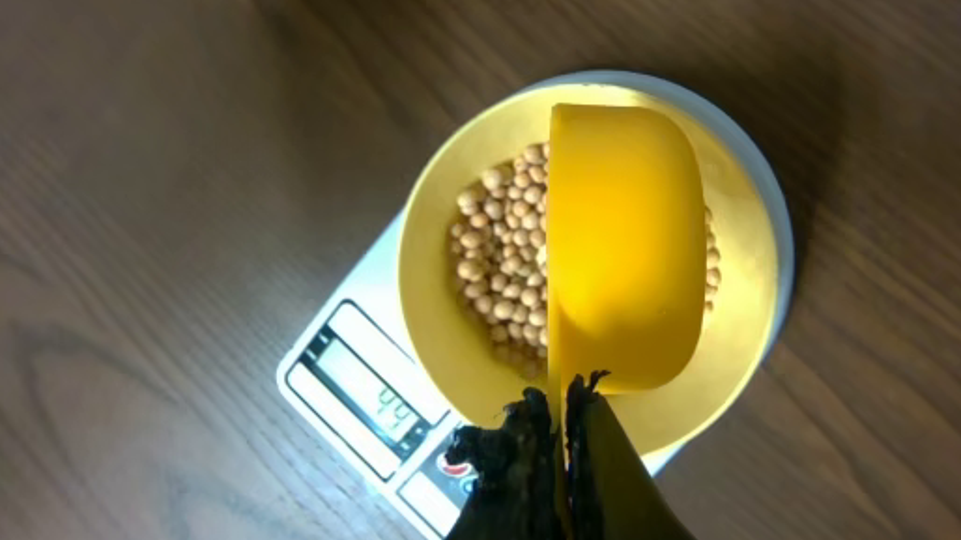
> which one is more distant the scale or the scoop at pixel x=627, y=191
the scale
> Does the scoop at pixel x=627, y=191 measure wider than 1 cm across?
yes
> Give me a length estimate for the scoop at pixel x=627, y=191.
approx. 5.7 cm
> What's the camera depth reading for the bowl?
approx. 19.9 cm
